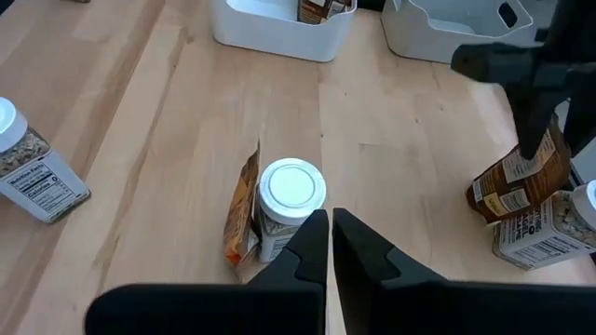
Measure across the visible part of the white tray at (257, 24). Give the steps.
Actual size ≈ 18.1 cm
Edges: (213, 31), (346, 31)
Size in pixels = 346 − 213 = 133 px
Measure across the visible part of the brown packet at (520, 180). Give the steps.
Actual size ≈ 10.6 cm
Edges: (480, 213), (565, 145)
Size in pixels = √((565 − 480)² + (213 − 145)²) = 109 px
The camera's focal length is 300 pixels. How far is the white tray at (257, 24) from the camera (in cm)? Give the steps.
Depth = focal length × actual size / size in pixels = 300 × 18.1 / 133 = 40.8 cm
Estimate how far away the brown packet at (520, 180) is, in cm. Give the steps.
Depth = focal length × actual size / size in pixels = 300 × 10.6 / 109 = 29.2 cm
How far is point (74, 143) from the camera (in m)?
0.306
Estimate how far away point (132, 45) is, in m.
0.396
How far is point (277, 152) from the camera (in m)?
0.340
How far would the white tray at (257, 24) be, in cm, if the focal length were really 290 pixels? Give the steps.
Depth = focal length × actual size / size in pixels = 290 × 18.1 / 133 = 39.5 cm
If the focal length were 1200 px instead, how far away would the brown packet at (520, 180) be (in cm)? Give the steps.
Depth = focal length × actual size / size in pixels = 1200 × 10.6 / 109 = 116.7 cm
